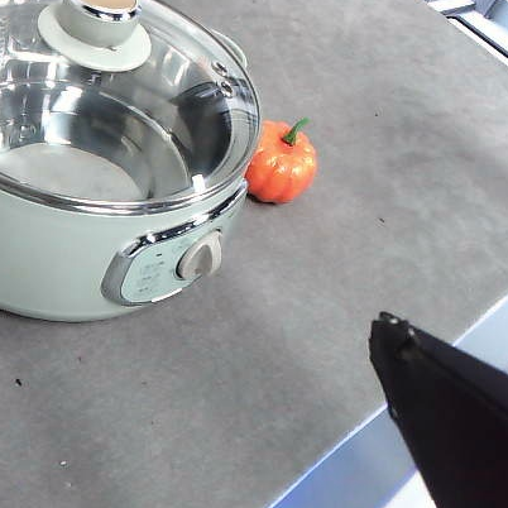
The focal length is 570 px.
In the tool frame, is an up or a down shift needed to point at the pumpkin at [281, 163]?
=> Down.
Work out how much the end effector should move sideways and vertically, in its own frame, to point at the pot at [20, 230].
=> 89 mm left and 47 mm down.
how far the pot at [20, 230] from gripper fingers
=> 209 mm.
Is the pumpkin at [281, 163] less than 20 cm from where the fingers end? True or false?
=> False.
